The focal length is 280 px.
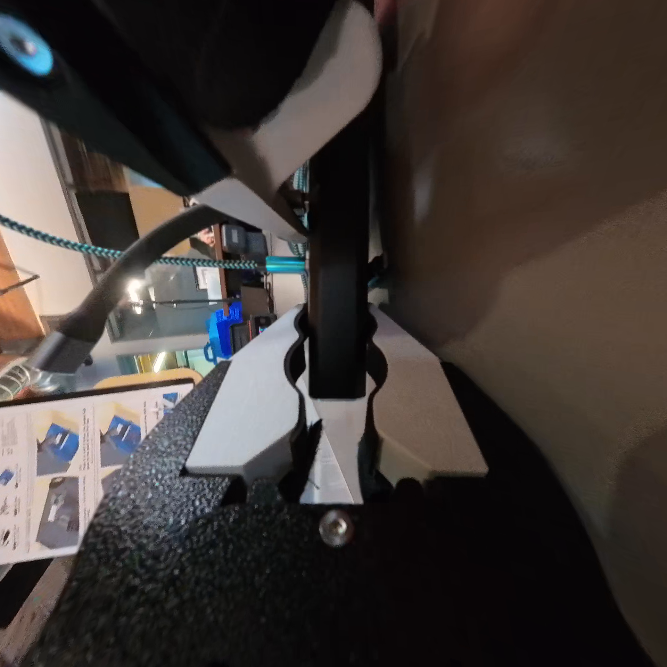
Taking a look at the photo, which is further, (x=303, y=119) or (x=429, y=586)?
(x=303, y=119)

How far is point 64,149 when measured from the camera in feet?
9.473

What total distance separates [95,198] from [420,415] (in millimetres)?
1769

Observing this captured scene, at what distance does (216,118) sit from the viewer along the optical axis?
0.194 feet

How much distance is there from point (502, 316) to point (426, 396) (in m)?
0.031

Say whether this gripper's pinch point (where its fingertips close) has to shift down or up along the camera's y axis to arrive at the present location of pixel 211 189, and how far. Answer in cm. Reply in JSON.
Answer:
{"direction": "up", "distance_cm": 2.3}

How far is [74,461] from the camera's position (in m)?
0.543

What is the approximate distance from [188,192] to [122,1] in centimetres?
3.2

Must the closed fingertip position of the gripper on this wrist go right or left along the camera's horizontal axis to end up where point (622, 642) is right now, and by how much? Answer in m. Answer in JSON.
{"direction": "right", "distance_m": 0.042}

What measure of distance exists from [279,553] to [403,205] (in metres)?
0.123

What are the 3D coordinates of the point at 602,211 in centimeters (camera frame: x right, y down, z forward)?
(5.4, -2.4, 5.6)

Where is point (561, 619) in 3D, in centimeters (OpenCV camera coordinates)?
(3.3, 4.1, 4.0)

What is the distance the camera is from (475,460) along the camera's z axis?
0.065 m

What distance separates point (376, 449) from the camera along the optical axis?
72mm

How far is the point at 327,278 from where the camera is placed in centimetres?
10.8

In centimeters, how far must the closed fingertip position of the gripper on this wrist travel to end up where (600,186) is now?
11.1

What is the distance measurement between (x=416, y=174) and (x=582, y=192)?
0.208ft

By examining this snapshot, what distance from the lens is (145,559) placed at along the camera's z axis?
0.151 ft

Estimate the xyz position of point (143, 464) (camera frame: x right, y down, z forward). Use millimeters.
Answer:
(-43, 30, 63)

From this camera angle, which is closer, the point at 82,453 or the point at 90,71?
the point at 90,71

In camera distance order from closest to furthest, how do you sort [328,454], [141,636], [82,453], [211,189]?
1. [141,636]
2. [211,189]
3. [328,454]
4. [82,453]

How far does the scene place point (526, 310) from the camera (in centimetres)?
7.2

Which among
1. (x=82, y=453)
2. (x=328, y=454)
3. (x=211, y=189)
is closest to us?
(x=211, y=189)

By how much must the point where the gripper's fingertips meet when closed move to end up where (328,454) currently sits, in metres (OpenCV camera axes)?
(-0.004, 0.123, 0.096)

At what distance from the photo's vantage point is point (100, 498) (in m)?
0.536

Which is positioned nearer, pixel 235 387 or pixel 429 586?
pixel 429 586

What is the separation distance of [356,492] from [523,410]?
163 millimetres
